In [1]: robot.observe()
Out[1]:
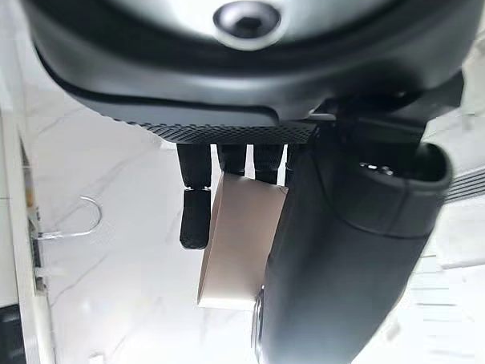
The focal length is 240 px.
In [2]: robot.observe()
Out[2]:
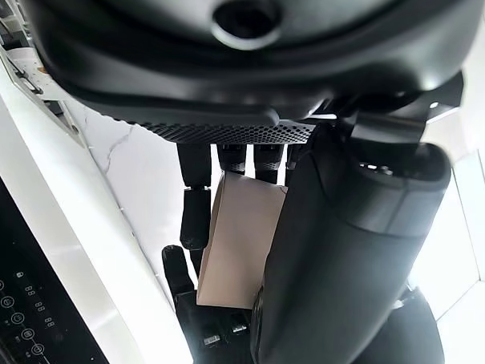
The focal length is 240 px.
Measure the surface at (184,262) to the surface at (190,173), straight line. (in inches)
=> 2.8
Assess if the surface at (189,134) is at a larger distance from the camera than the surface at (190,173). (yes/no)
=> no
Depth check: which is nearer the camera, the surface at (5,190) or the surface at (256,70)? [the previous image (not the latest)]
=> surface at (256,70)
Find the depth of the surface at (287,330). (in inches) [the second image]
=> 3.0
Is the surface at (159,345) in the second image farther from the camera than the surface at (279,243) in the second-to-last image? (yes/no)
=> yes
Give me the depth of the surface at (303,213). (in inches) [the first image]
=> 2.6
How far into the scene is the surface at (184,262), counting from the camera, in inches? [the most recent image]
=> 7.0
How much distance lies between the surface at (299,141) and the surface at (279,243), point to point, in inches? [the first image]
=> 1.8
